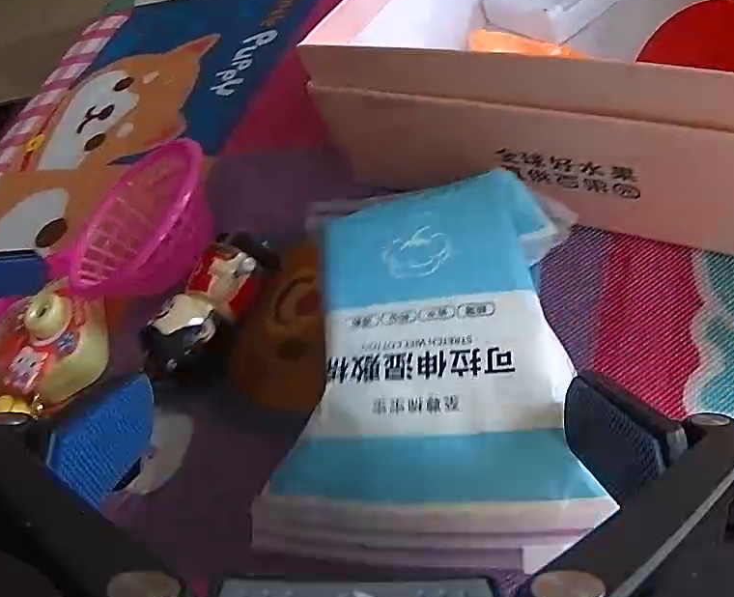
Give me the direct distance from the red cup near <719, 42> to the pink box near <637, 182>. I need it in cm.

6.0 centimeters

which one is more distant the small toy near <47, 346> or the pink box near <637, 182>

the small toy

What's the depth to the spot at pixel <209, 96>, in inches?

15.5 inches

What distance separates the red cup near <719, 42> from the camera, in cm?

20.3 centimeters

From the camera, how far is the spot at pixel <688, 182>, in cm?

18.7 centimeters

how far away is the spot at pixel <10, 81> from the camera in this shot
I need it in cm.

114.5 centimeters

